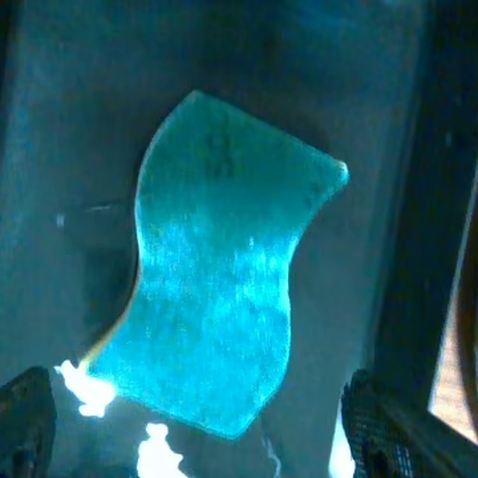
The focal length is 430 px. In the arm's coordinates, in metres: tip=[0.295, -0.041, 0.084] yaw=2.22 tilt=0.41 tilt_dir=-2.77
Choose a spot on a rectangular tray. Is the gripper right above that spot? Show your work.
Rectangular tray: at (363, 73)
Going straight down, the gripper lands at: (174, 319)
Error right in the image ≈ 0.082 m
Error up in the image ≈ 0.101 m
Image right, in the arm's axes = (cos(yaw), sin(yaw)) = (cos(2.22), sin(2.22)) = (-0.605, 0.797)
Image up, in the arm's axes = (-sin(yaw), cos(yaw)) = (-0.797, -0.605)
Move = error right × image right + error up × image up = 0.082 × (-0.605, 0.797) + 0.101 × (-0.797, -0.605) = (-0.130, 0.004) m
Goal = tip + move = (0.295, -0.041) + (-0.130, 0.004) = (0.165, -0.037) m
Length of the move = √((-0.130)² + 0.004²) = 0.130 m
Lined up (within 0.02 m)? 0.130 ≥ 0.02, so no
